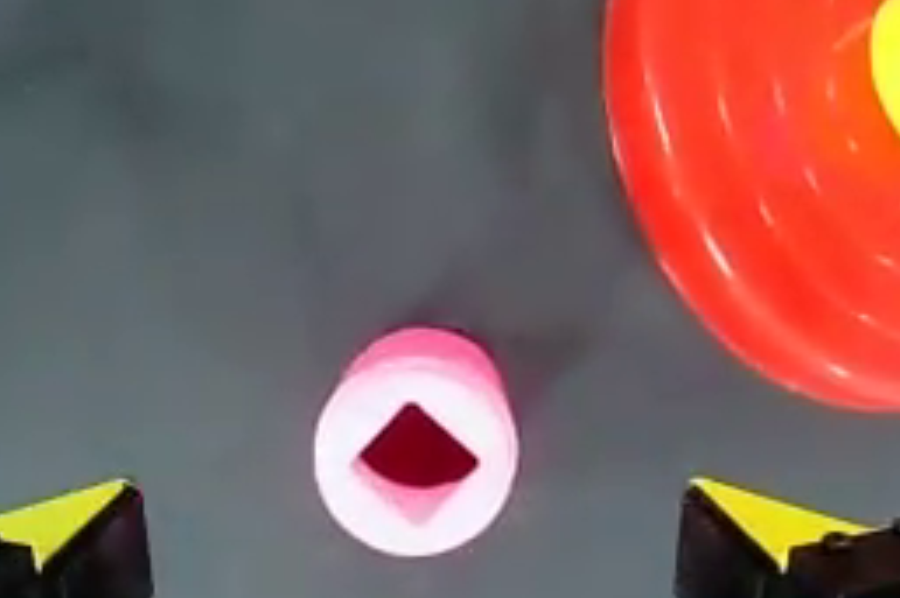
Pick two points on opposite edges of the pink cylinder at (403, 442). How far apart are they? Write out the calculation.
Real size ~ 3.4 cm
Opposite edges: (316, 442), (516, 442)
Size in the image = 516 - 316 = 200 px
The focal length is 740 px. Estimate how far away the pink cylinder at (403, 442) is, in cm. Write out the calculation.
Depth = focal length * real size / size in the image = 740 * 3.4 / 200 = 12.6 cm
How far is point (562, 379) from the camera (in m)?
0.173
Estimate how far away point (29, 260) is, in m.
0.178
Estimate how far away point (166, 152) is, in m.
0.179
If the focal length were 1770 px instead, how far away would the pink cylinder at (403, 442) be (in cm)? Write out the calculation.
Depth = focal length * real size / size in the image = 1770 * 3.4 / 200 = 30.1 cm
